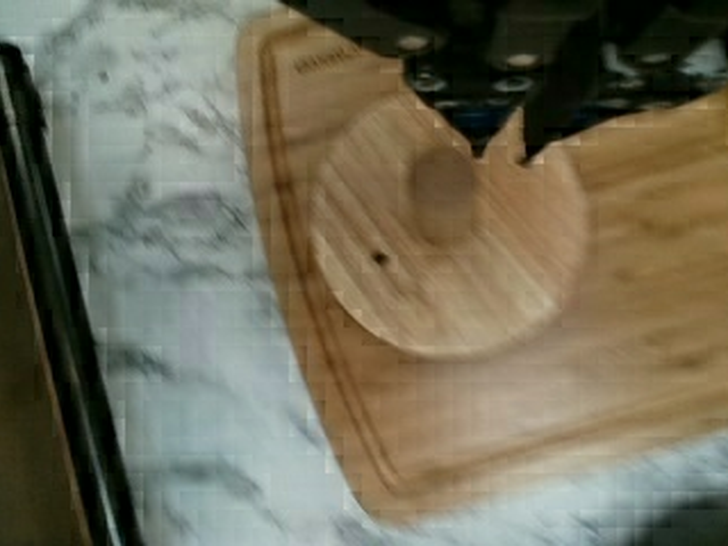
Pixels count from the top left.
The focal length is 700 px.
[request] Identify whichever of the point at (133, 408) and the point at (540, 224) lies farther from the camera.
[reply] The point at (133, 408).
